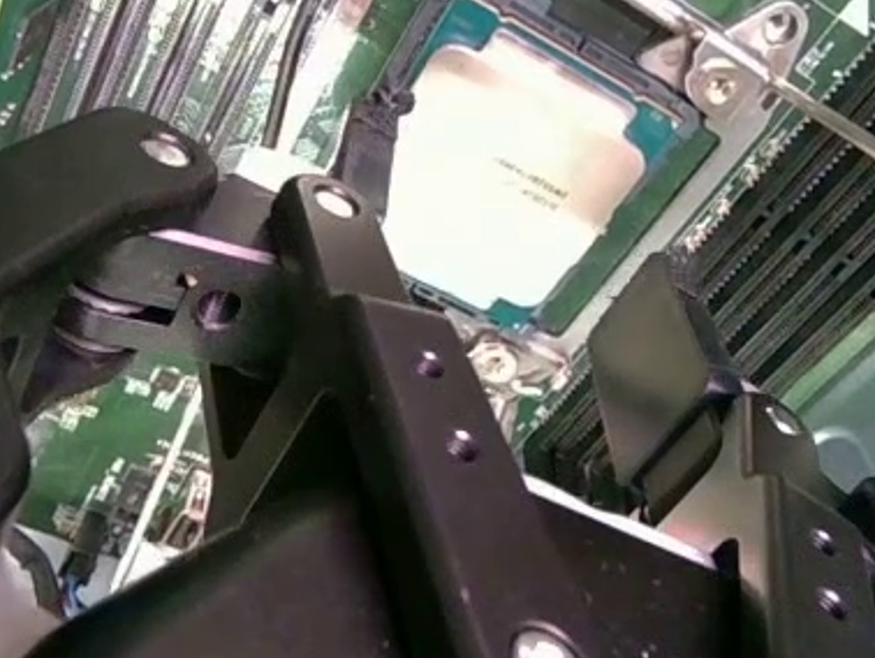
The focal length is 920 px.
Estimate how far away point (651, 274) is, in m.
0.149
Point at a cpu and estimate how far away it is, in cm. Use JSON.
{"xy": [517, 165], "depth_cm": 16.0}
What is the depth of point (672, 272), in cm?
14.6
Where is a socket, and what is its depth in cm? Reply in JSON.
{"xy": [383, 142], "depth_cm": 13.6}
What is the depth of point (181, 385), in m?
0.199
